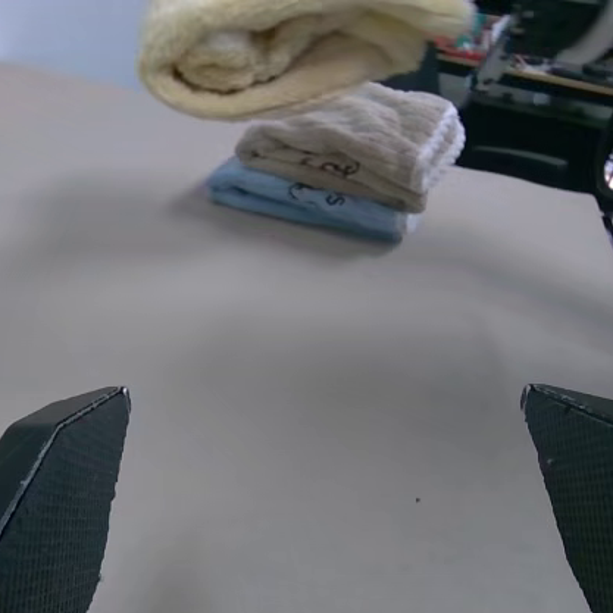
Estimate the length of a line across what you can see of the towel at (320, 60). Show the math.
True size ≈ 13.1 cm
Opposite edges: (138, 60), (421, 60)
Apparent size = 421 − 138 = 283 px
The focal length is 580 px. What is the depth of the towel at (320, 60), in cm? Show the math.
Distance from the camera = focal length × true size / apparent size = 580 × 13.1 / 283 = 26.8 cm
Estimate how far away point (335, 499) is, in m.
0.225
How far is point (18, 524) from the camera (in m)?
0.064
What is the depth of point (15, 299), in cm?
31.6
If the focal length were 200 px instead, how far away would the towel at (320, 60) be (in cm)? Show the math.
Distance from the camera = focal length × true size / apparent size = 200 × 13.1 / 283 = 9.3 cm
